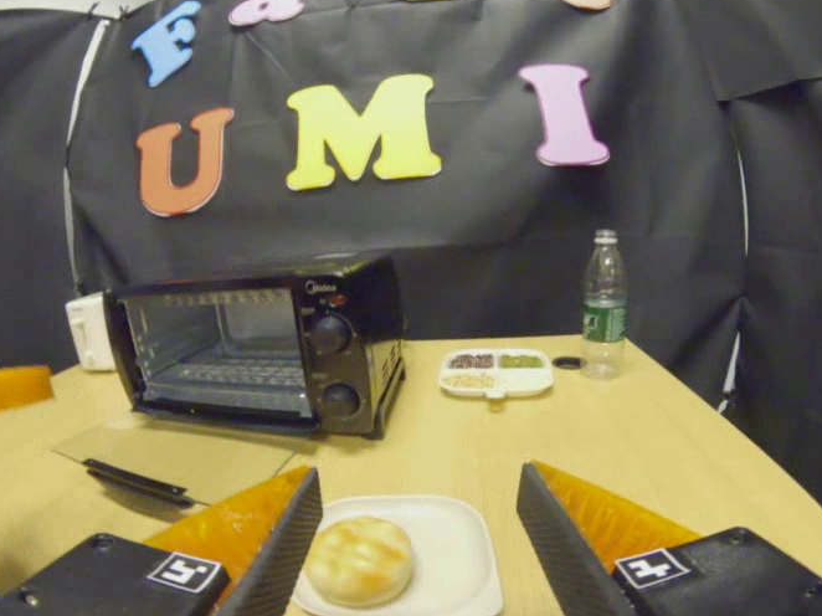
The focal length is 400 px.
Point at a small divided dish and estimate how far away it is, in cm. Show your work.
Pixel: (499, 371)
Endpoints: (438, 374), (553, 374)
Size in the image = 553 - 438 = 115 px
Physical size ~ 15.8 cm
Depth = focal length * physical size / size in the image = 400 * 15.8 / 115 = 55.0 cm
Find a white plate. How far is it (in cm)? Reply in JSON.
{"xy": [461, 583], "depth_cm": 20.2}
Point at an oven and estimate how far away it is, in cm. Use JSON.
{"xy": [261, 348], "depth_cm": 63.3}
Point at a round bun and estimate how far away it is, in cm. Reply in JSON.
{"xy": [360, 559], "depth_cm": 19.3}
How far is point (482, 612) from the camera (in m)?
0.171
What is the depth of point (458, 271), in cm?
83.2
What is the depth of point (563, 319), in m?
0.821
